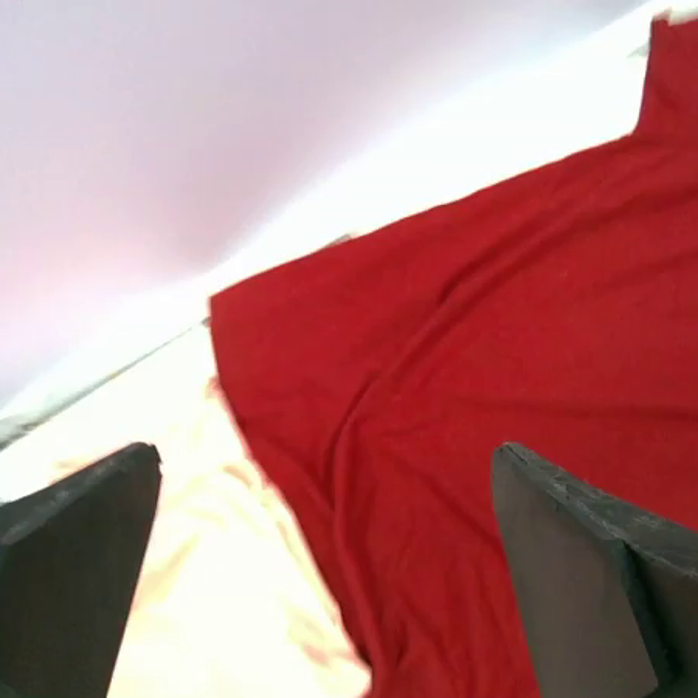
1. Sideways move to line up with the cloth at pixel x=618, y=310, please. In millimeters, please. A rough figure will do. Return JSON. Count right as positive.
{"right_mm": 213}
2. How far is it, along the gripper's heading, from the fingertips to the cloth at pixel x=618, y=310? In millimeters, please. A rough figure will do. Return JSON.
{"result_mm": 248}
